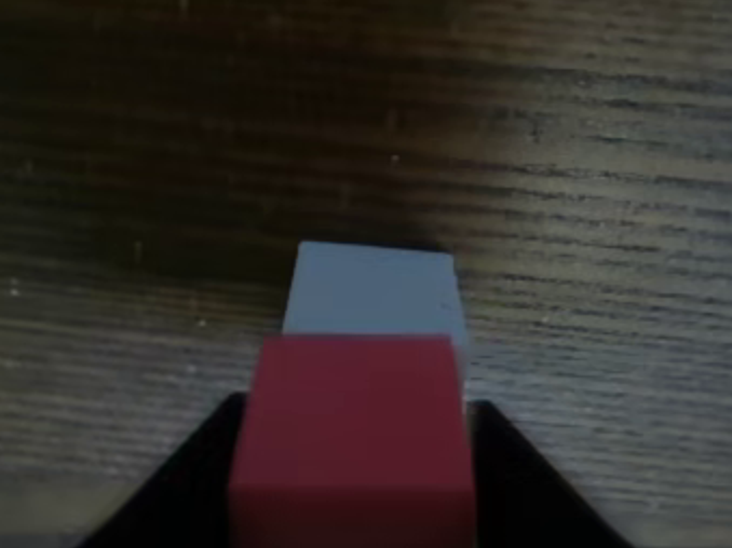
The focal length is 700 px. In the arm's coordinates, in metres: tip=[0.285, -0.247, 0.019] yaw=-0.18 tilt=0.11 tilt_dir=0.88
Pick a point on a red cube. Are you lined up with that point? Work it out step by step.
Red cube: at (350, 486)
Where the gripper would land: (355, 325)
Offset right in the picture: about 0.000 m
Offset up in the picture: about 0.014 m, after correcting for the viewing angle (in raw pixels, the point is below the landing spot)
Picture right, in the arm's axes = (cos(yaw), sin(yaw)) = (cos(-0.18), sin(-0.18)) = (0.984, -0.179)
Picture up, in the arm's axes = (-sin(yaw), cos(yaw)) = (0.179, 0.984)
Move = offset right * picture right + offset up * picture up = 0.000 * (0.984, -0.179) + 0.014 * (0.179, 0.984) = (0.003, 0.014) m
Goal = tip + move = (0.285, -0.247) + (0.003, 0.014) = (0.288, -0.233) m
Distance to move = sqrt(0.003^2 + 0.014^2) = 0.014 m
Lined up (within 0.02 m)? 0.014 < 0.02, so yes
